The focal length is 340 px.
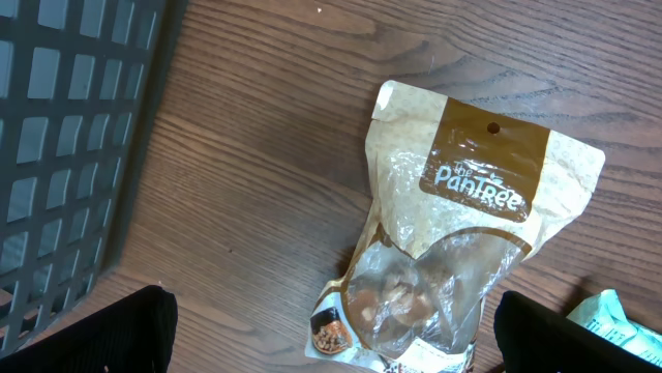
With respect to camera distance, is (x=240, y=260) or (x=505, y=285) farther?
(x=240, y=260)

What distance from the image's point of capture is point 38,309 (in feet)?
0.763

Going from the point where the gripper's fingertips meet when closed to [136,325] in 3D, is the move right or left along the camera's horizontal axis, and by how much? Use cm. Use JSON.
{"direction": "left", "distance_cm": 4.7}

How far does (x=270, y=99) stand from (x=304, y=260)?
13.8 cm

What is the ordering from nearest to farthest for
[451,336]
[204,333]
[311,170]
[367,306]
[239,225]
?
[451,336]
[367,306]
[311,170]
[239,225]
[204,333]

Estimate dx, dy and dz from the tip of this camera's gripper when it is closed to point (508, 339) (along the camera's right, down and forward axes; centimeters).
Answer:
(4.8, 0.7, -0.6)

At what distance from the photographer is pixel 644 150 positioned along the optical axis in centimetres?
22.5

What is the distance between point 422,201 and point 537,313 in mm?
151

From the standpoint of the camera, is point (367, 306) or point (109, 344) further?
point (367, 306)

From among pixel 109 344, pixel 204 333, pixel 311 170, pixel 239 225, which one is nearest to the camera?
pixel 109 344

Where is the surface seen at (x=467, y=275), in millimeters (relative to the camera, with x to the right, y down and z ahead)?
(89, 58, 222)

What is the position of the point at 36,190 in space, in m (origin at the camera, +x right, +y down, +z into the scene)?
(-0.168, 0.001, 0.189)

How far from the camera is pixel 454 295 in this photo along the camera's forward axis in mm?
224

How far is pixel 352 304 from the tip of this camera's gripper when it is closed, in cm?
17.4

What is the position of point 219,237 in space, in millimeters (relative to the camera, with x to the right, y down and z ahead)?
(-103, 46, 306)

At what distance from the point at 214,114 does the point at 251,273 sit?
0.471ft

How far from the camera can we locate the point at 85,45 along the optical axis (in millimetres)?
180

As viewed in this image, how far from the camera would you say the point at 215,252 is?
1.015ft

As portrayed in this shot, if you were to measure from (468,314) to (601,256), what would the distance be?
114 mm

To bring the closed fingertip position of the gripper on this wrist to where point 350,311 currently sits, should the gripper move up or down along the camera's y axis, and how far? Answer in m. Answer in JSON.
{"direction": "down", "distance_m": 0.062}

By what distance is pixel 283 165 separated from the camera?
0.279 meters

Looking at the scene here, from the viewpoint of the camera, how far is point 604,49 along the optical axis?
0.219 m

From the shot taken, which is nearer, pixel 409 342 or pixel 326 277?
pixel 409 342

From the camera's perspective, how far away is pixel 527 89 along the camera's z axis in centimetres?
23.3

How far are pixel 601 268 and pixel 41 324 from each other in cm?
41.1

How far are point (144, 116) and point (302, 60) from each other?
0.142 m

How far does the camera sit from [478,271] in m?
0.219
